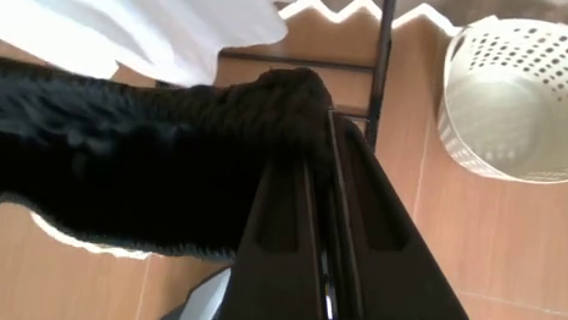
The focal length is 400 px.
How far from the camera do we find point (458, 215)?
119.4 cm

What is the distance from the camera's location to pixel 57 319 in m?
1.41

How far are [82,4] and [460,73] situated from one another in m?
0.97

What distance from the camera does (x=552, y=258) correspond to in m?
1.14

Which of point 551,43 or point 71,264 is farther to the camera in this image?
point 71,264

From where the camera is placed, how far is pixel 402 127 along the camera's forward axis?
1253 millimetres

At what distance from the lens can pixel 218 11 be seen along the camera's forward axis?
2.787ft

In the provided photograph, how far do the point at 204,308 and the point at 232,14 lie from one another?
2.411 ft

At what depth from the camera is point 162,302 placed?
4.395 feet

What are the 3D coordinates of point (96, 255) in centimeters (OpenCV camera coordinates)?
(-65.5, 33.5, 140.3)

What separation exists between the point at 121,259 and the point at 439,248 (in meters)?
1.05

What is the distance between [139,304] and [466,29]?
1279 millimetres

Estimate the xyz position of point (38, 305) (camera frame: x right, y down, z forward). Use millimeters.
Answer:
(-872, 517, 1424)

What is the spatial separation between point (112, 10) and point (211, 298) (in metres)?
0.72

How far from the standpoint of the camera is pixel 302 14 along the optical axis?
1.36 m

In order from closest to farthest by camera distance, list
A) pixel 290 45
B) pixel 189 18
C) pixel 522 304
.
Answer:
pixel 189 18
pixel 522 304
pixel 290 45

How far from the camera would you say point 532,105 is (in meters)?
1.17

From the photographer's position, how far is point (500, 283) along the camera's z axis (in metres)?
1.15

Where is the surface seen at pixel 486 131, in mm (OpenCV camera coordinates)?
(613, -86, 1188)

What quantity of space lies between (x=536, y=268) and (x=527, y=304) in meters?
0.11

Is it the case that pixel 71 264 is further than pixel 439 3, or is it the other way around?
pixel 71 264

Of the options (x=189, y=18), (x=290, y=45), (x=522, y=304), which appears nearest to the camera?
(x=189, y=18)
